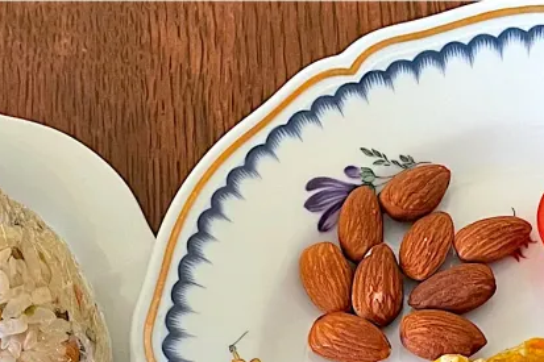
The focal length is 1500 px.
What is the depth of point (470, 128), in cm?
45.3
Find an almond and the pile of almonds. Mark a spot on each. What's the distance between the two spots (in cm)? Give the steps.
Almond: at (440, 335), depth ≈ 42.1 cm
Pile of almonds: at (419, 262), depth ≈ 43.6 cm
Gap across the image ≈ 2.2 cm
Depth gap = 43.6 − 42.1 = 1.5 cm
Total distance = √(gap across the image² + depth gap²) = √(2.2² + 1.5²) = 2.7 cm
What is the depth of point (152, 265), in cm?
43.2
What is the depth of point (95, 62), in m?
0.488
